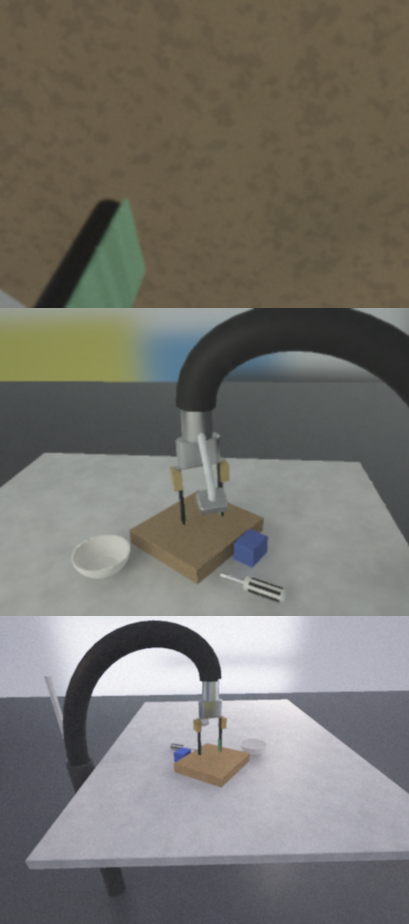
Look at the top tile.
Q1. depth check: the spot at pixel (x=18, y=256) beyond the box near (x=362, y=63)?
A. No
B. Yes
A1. B. Yes

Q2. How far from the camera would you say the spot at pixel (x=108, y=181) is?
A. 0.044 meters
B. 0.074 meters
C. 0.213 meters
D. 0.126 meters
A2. D. 0.126 meters

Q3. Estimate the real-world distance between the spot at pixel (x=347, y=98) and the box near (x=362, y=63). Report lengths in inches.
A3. 0.4 inches

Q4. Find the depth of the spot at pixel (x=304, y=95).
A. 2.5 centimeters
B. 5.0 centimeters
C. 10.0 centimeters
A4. C. 10.0 centimeters

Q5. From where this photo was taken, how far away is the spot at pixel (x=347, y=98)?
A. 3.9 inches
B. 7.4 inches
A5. A. 3.9 inches

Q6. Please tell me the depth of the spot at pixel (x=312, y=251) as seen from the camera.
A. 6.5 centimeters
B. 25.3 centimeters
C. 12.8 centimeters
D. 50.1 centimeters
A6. C. 12.8 centimeters

